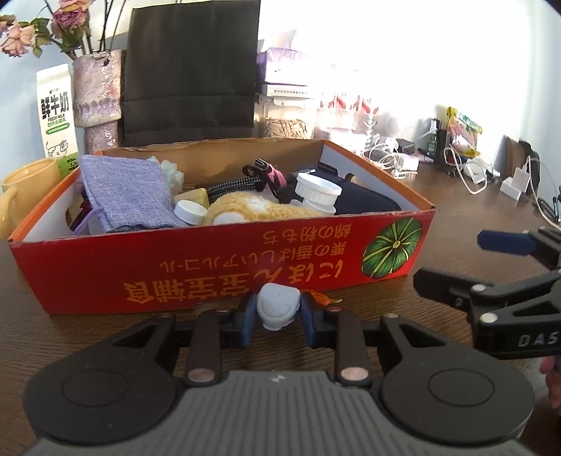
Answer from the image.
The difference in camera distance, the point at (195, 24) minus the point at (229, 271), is 18.8 centimetres.
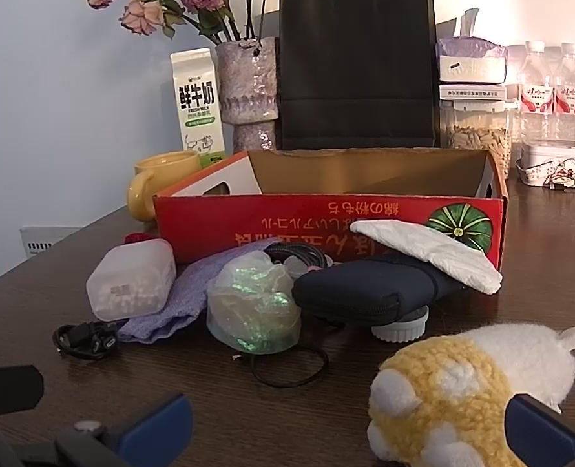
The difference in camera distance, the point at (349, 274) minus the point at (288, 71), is -48.9 centimetres.
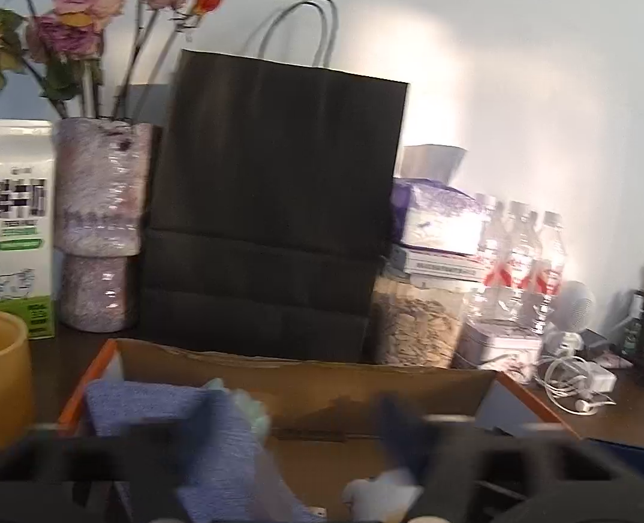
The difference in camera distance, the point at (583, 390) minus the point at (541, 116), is -10.1 centimetres.
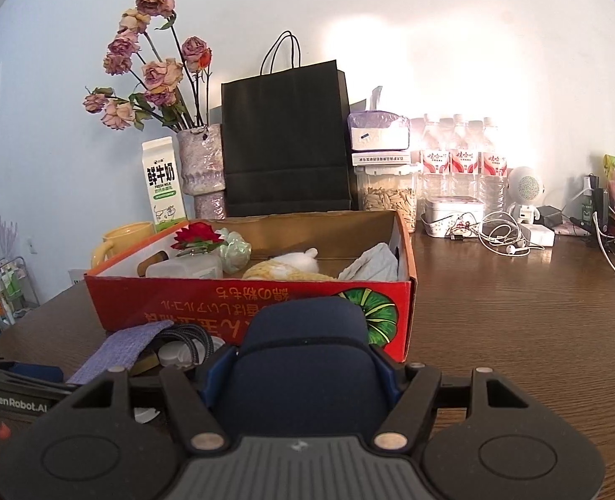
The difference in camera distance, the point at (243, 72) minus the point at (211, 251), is 25.9 centimetres.
